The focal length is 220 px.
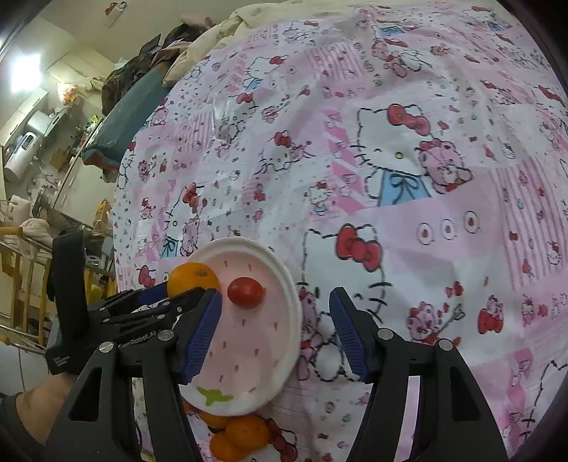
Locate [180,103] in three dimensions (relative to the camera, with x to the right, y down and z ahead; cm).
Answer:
(-23.7, -33.2, 43.7)

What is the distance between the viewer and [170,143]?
0.412 metres

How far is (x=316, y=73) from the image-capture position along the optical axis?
25.7cm

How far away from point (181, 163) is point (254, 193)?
230mm

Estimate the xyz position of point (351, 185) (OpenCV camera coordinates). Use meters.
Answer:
(0.074, -0.050, 0.200)

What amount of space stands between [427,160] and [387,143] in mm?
48

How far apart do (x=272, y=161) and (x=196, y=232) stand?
0.466ft

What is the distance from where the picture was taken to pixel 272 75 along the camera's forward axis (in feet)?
1.031

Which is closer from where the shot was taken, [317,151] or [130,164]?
[317,151]

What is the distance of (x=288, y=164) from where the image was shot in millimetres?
255

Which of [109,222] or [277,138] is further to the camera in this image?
[109,222]

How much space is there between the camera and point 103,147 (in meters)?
0.363

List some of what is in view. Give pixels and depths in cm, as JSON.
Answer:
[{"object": "tomato", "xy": [245, 291], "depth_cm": 20.9}, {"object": "pink cartoon-print cloth", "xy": [426, 177], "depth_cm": 15.8}, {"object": "plate", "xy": [280, 269], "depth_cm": 20.2}]

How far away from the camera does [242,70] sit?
14.56 inches

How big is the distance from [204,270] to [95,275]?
217.0 centimetres

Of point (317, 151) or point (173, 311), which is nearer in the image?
point (173, 311)

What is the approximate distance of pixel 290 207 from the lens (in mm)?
232

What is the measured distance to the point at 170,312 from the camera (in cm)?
16.6
